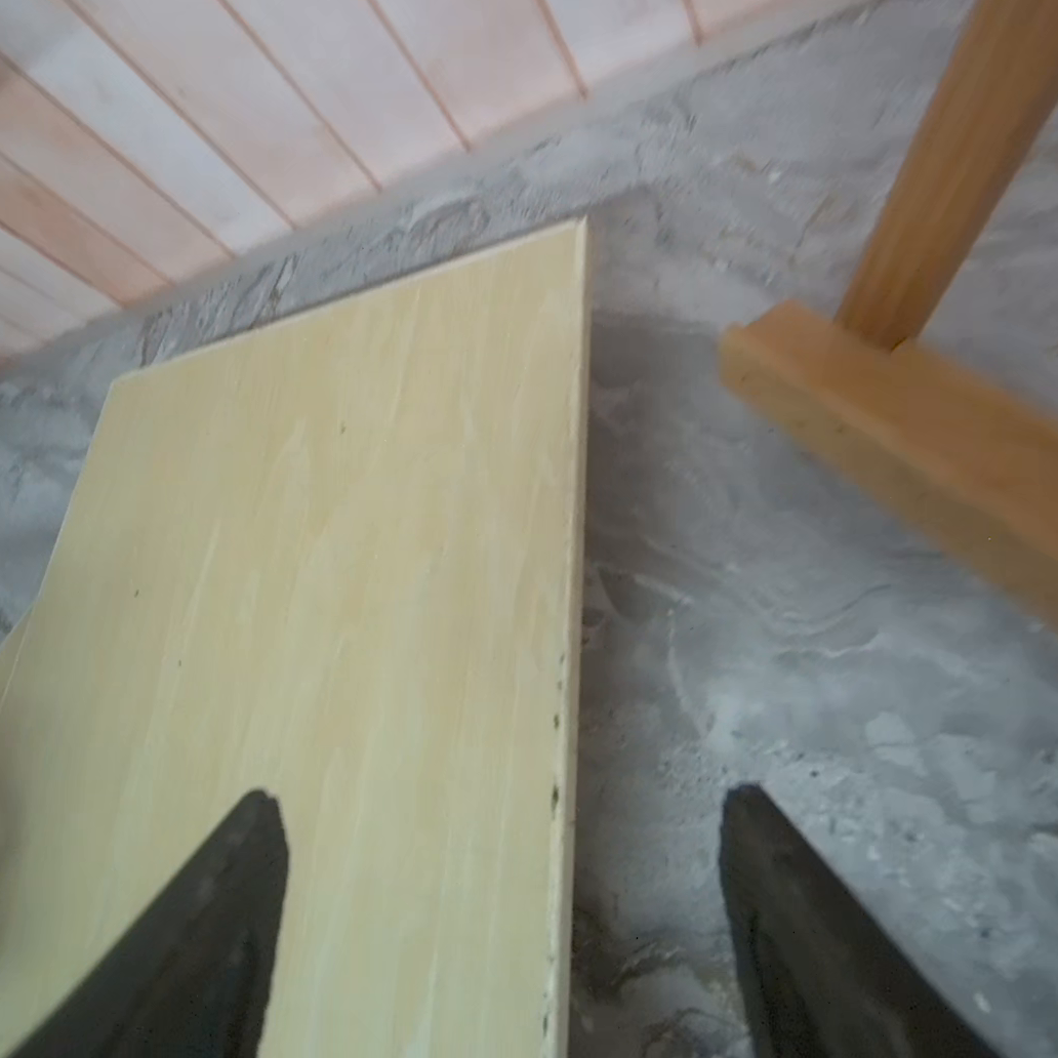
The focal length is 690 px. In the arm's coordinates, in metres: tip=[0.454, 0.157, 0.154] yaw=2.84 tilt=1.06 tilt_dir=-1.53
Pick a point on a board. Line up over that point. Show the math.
Board: pixel (303, 625)
Spot straight below the gripper: (758, 835)
Gap right in the image ≈ -0.139 m
Gap up in the image ≈ 0.063 m
Image right, in the arm's axes = (cos(yaw), sin(yaw)) = (cos(2.84), sin(2.84)) = (-0.955, 0.297)
Image up, in the arm's axes = (-sin(yaw), cos(yaw)) = (-0.297, -0.955)
Move = gap right × image right + gap up × image up = -0.139 × (-0.955, 0.297) + 0.063 × (-0.297, -0.955) = (0.114, -0.101) m
Target = tip + move = (0.454, 0.157) + (0.114, -0.101) = (0.568, 0.056) m
Distance to move = √(0.114² + (-0.101)²) = 0.152 m
Lined up to begin with (within 0.02 m)? 0.152 ≥ 0.02, so no
